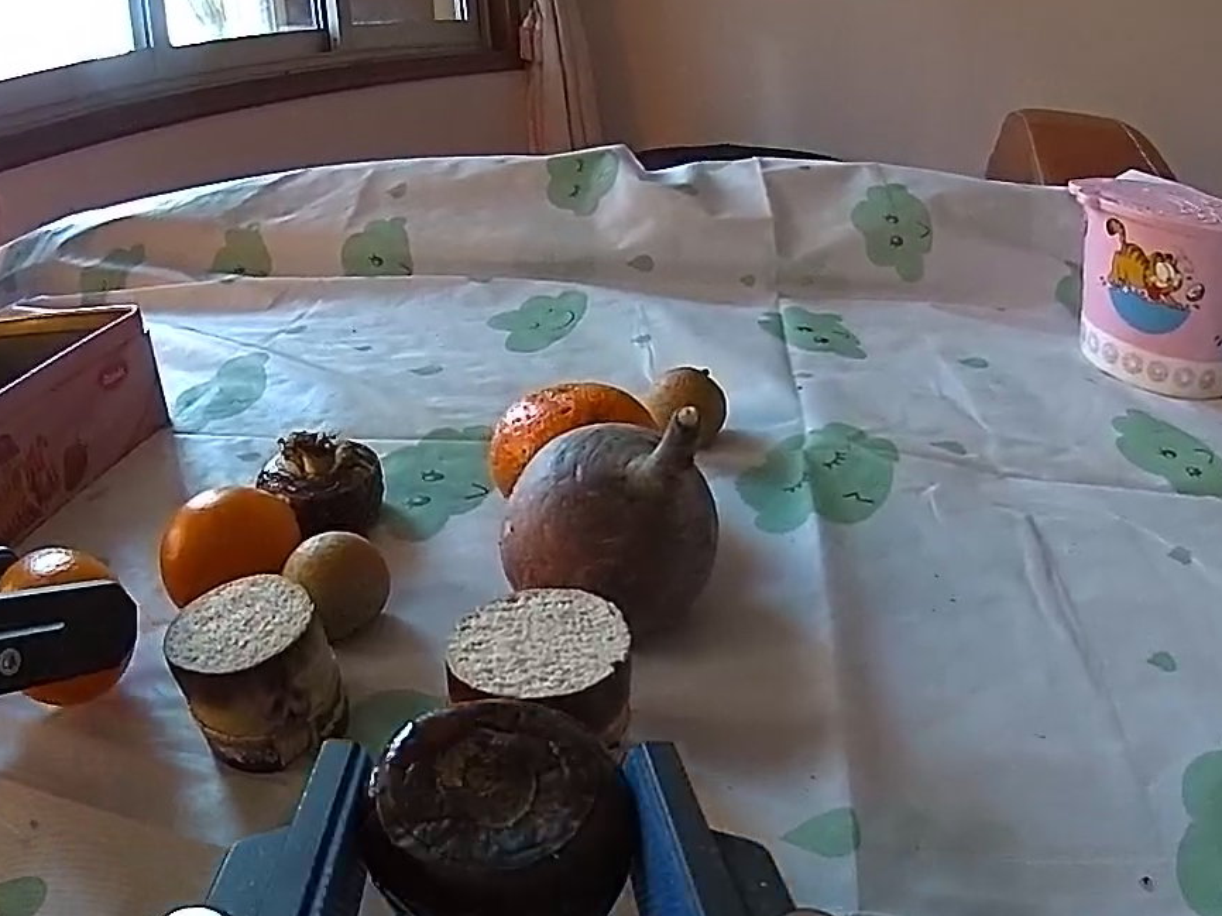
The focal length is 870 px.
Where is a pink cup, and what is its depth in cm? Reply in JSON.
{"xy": [1174, 257], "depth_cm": 26.3}
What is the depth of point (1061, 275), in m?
0.38
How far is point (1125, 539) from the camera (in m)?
0.20
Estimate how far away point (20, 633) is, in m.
0.14
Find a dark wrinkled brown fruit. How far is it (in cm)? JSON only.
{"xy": [500, 824], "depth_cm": 10.1}
